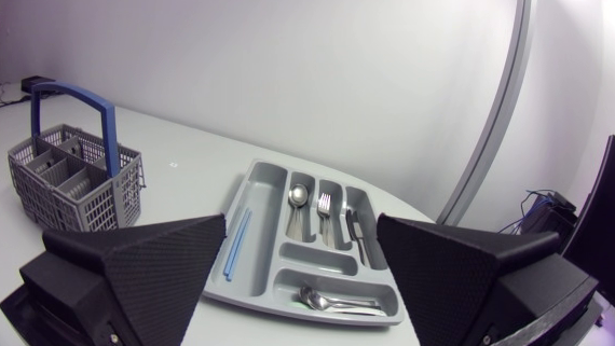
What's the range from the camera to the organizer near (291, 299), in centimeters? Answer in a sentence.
In camera coordinates, the organizer near (291, 299) has a depth of 31.5 centimeters.
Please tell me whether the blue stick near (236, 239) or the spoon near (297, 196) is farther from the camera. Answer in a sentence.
Between the blue stick near (236, 239) and the spoon near (297, 196), the more distant from the lens is the spoon.
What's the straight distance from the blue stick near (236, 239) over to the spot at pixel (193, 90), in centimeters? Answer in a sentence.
The actual distance between the blue stick near (236, 239) and the spot at pixel (193, 90) is close to 57.1 centimeters.
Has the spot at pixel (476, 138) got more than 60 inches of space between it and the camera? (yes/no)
no
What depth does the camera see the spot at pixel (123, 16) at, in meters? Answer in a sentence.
The spot at pixel (123, 16) lies at roughly 0.572 meters from the camera.
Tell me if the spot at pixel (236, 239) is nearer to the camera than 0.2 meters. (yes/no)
no
